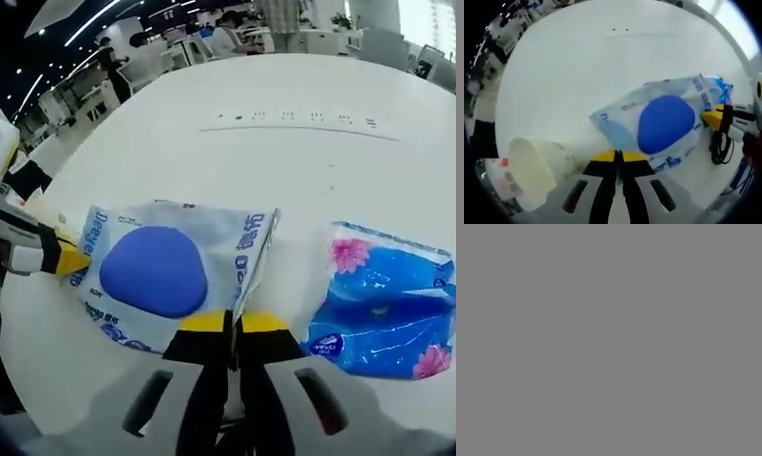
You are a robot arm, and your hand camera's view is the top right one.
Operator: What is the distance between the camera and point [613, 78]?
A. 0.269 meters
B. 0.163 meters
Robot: B
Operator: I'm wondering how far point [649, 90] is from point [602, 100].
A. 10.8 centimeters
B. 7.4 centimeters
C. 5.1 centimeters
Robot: B
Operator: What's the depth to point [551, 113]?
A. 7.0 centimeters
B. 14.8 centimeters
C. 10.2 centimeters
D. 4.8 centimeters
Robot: B
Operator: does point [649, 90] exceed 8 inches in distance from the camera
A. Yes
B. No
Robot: B
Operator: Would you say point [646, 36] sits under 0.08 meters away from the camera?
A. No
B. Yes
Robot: A
